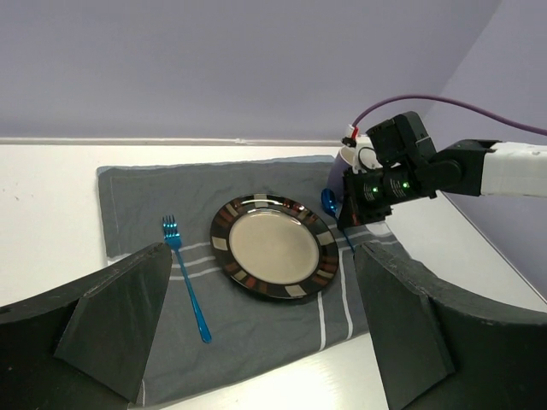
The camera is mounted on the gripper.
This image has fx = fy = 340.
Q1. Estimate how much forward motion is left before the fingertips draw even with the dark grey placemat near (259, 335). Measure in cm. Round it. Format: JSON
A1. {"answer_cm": 7}

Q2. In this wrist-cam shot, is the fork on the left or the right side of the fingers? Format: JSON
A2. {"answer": "left"}

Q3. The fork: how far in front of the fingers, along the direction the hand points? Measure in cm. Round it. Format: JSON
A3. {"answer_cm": 22}

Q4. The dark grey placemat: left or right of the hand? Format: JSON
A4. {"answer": "left"}

